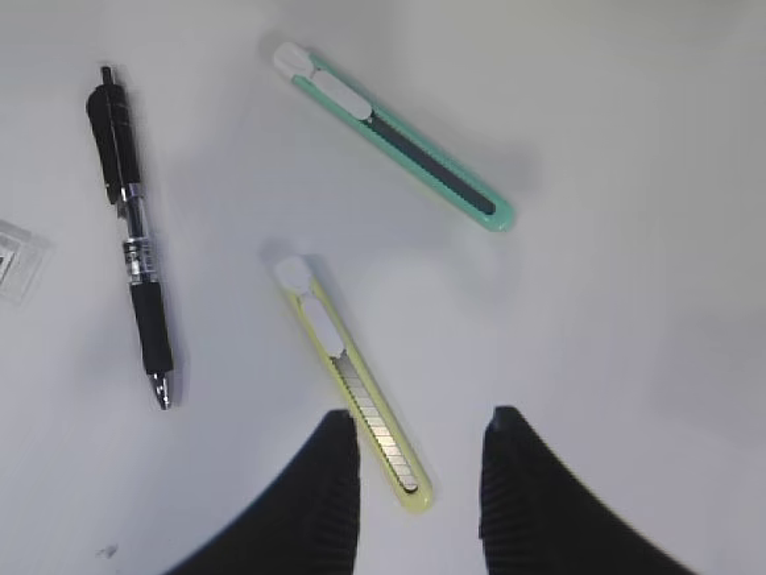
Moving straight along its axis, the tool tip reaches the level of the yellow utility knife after 147 millimetres.
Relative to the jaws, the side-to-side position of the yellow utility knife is 31 millimetres to the left.
